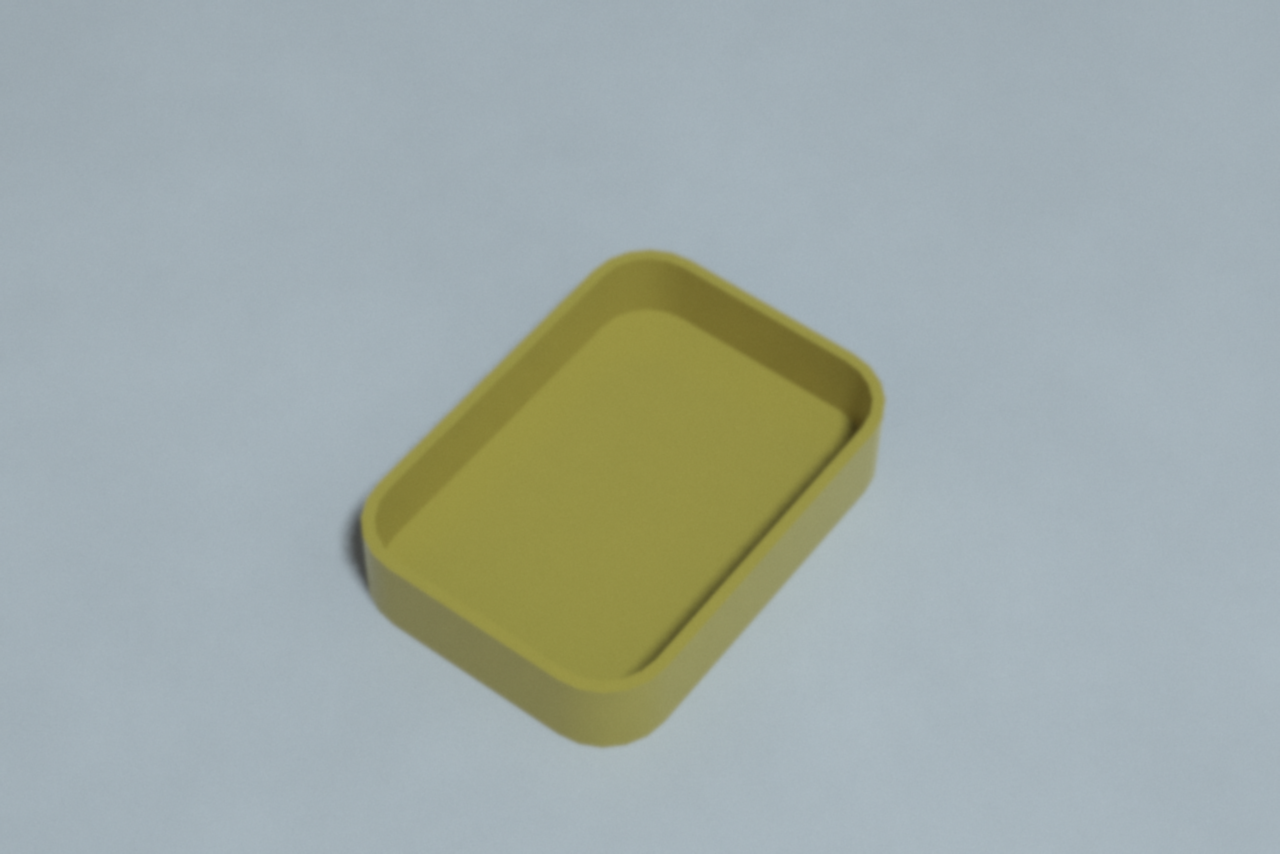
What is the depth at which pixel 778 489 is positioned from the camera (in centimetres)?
50.5

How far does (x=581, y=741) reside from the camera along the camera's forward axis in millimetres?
474

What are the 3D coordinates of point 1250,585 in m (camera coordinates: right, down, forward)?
(0.112, 0.029, 0.498)

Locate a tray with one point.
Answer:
(623,495)

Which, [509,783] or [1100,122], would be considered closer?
[509,783]

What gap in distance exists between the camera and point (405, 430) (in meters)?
0.52

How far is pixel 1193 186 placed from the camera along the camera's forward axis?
1.830 feet

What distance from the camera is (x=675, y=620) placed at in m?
0.49

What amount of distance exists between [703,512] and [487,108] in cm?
11.5

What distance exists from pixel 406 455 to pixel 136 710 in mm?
66

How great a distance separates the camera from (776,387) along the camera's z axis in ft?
1.71

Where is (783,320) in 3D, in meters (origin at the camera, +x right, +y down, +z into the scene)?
(0.027, -0.020, 0.511)

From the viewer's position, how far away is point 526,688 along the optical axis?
0.47 meters

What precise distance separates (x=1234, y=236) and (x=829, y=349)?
9.9 centimetres

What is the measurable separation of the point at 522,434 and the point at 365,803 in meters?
0.08

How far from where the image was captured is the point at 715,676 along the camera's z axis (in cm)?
48.4

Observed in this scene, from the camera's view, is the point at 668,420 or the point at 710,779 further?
the point at 668,420

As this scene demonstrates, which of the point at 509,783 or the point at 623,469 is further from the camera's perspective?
the point at 623,469
